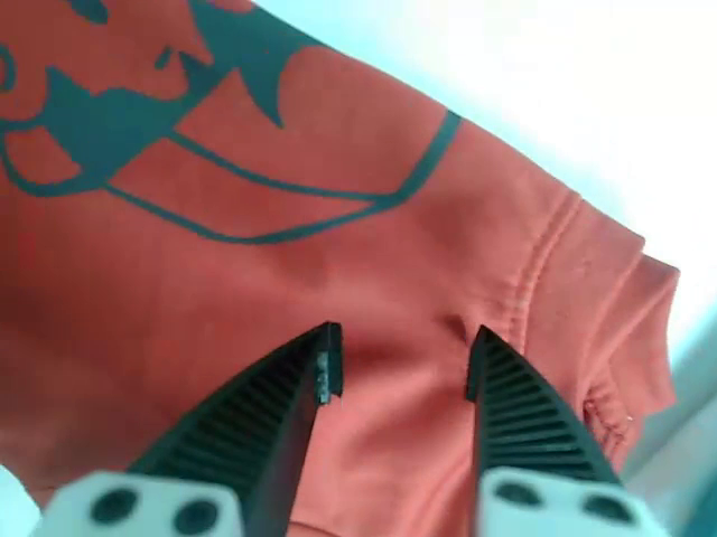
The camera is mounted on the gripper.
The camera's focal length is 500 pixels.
How far is it from the surface at x=290, y=446 over to the surface at x=429, y=258?
=> 61 mm
How far from the camera would you say the surface at x=457, y=99 is?
=> 131 mm
closer to camera: the surface at x=171, y=126 or the surface at x=290, y=446?
=> The surface at x=290, y=446
distance the surface at x=676, y=165 and the surface at x=457, y=99
=> 63 mm
